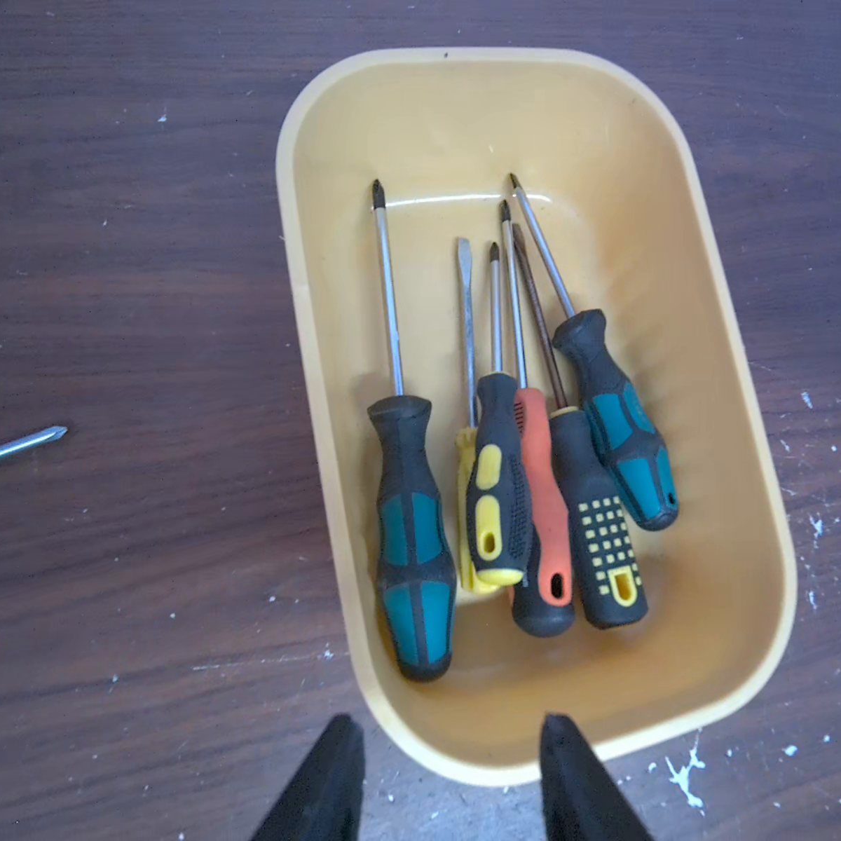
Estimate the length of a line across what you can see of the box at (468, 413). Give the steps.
True span ≈ 16.6 cm
Endpoints: (316, 440), (747, 364)
Span in pixels = √((747 - 316)² + (440 - 364)²) = 438 px
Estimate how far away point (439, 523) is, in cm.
19.3
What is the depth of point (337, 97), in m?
0.180
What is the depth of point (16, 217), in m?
0.208
